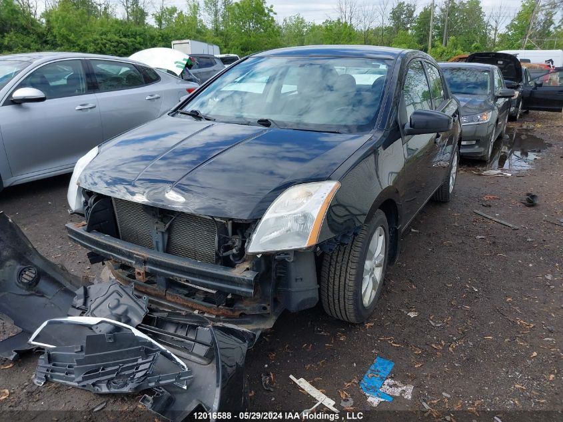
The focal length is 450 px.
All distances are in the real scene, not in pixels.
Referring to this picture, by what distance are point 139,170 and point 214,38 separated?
39102 millimetres

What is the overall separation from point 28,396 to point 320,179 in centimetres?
195

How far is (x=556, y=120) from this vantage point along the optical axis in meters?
13.6

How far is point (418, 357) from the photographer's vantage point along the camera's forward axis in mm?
2768

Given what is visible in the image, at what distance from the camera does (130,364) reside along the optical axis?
6.62 feet

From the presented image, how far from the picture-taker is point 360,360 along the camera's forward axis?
8.96ft

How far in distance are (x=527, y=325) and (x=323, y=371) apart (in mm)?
1534

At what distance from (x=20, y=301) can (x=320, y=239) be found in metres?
1.70

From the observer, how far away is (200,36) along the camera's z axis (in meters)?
38.5

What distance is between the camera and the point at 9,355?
8.34ft

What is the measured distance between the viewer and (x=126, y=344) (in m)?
2.01

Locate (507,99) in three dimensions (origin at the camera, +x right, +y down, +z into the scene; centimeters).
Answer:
(461, -227, 923)

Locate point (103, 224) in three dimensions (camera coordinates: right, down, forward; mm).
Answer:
(-1062, 80, 2697)

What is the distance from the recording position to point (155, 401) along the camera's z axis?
192 cm

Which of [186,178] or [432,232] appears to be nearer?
[186,178]

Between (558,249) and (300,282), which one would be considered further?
(558,249)

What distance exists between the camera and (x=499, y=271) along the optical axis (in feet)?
12.7

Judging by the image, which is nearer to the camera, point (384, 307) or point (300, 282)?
point (300, 282)

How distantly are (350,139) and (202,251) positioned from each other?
1159 mm

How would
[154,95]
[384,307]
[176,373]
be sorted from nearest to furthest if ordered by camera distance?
[176,373]
[384,307]
[154,95]

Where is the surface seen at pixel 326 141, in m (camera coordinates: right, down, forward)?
(0.28, -0.43, 2.80)

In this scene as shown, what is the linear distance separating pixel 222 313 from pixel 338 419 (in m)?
0.80

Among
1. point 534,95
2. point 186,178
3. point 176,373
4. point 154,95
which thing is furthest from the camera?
point 534,95
